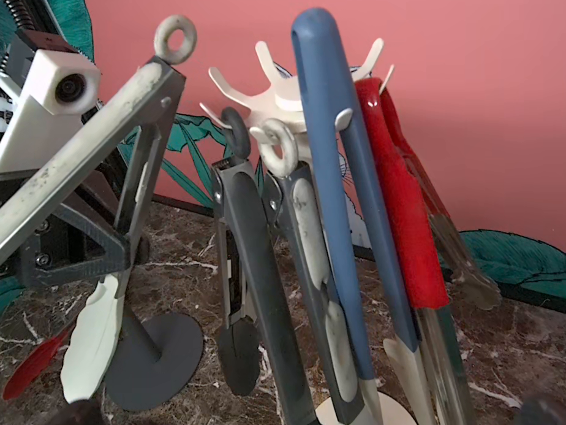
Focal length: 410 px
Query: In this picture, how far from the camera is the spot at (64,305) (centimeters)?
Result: 73.9 cm
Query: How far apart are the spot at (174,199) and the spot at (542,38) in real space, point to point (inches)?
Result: 29.2 in
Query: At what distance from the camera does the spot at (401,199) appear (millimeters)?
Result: 179 mm
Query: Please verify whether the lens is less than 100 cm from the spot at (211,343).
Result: Yep
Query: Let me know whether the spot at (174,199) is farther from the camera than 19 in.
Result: Yep
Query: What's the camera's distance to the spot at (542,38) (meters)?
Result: 0.391 m
